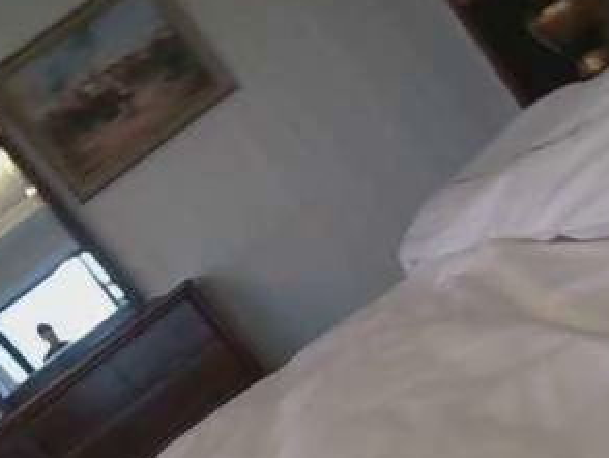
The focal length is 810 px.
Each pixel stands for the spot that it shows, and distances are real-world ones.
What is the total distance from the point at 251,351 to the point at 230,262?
56.7 cm

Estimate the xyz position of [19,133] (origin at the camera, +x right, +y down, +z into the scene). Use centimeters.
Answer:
(-110.6, -36.5, 344.0)

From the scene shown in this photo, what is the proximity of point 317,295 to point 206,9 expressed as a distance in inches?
49.53

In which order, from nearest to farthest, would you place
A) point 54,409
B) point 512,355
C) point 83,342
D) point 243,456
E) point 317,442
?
point 512,355
point 317,442
point 243,456
point 54,409
point 83,342

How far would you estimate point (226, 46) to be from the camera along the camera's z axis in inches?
138.12

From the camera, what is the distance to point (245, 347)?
300.8 cm

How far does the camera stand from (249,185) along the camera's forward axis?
11.448ft

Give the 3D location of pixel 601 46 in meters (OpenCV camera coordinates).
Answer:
(0.842, -0.519, 2.265)

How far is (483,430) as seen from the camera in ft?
1.716

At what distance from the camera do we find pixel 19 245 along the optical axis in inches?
133.93

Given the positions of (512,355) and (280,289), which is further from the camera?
(280,289)

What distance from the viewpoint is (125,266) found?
3.441 m

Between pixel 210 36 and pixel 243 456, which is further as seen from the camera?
pixel 210 36

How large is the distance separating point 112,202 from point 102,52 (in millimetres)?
595

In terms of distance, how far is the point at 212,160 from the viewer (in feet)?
11.430

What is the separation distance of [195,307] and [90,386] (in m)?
0.457

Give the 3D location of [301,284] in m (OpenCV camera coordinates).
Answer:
(-0.007, 0.241, 3.481)

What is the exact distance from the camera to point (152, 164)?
11.380 feet

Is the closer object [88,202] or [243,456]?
[243,456]

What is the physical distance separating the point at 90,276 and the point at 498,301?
282.2cm

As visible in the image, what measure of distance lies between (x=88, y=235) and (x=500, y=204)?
266.0 centimetres

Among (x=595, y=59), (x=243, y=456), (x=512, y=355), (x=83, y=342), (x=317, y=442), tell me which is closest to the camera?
(x=512, y=355)

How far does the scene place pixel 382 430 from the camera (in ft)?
2.131
